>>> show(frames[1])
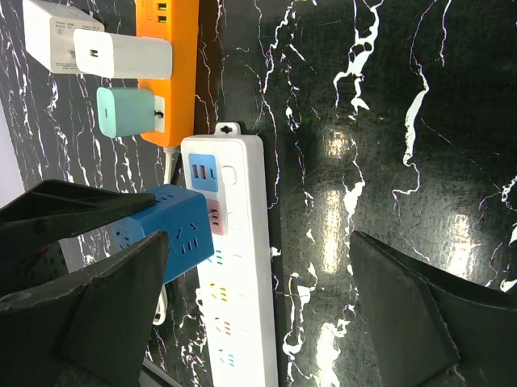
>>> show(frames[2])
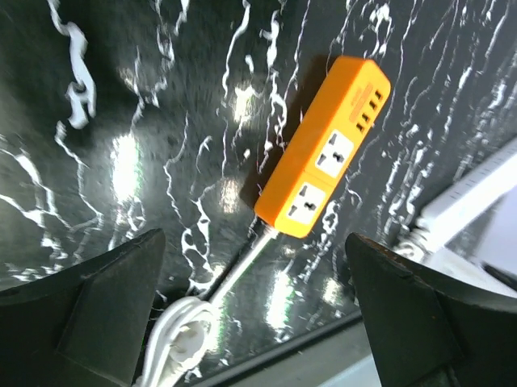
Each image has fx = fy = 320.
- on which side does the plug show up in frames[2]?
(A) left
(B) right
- B
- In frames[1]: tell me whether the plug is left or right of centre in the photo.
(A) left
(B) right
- A
